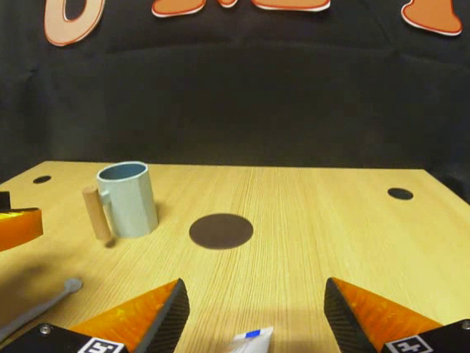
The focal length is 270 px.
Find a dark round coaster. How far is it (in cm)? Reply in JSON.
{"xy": [222, 231], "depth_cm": 35.3}
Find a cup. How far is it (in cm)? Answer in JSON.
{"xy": [119, 201], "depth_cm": 30.5}
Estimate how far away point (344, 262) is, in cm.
28.4
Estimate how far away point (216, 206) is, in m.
0.422
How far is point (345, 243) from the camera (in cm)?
32.0
